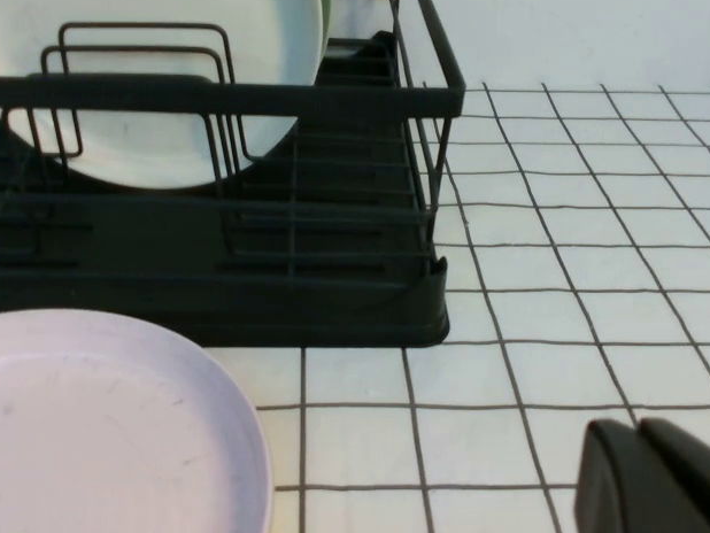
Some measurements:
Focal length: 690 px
Input: Need depth of the spot at (589, 503) from the camera. In cm, please. Leave out the unit.
Output: 10.8
Input: Where in the image do you see a plate, and how far from the camera (in cm)?
Output: (105, 427), 28.1 centimeters
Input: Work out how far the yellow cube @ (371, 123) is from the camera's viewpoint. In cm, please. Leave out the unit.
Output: Yellow cube not visible
Input: What's the 3D distance the spot at (423, 419) to the spot at (417, 317) (cm)? Leave out the unit.
Output: 4.9
